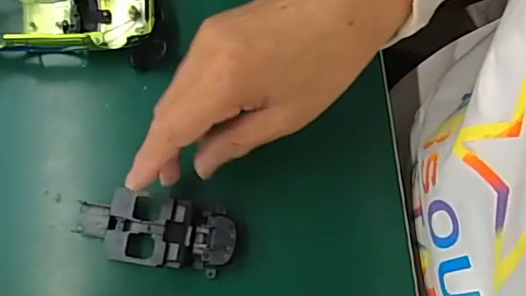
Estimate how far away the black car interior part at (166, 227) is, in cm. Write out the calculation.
Edge pixels: (77, 217), (237, 244)
True span: about 10.1 cm
Span in the image = sqrt((237 - 77)^2 + (244 - 217)^2) = 162 px
Focal length: about 520 px
Distance = focal length * true span / span in the image = 520 * 10.1 / 162 = 32.4 cm
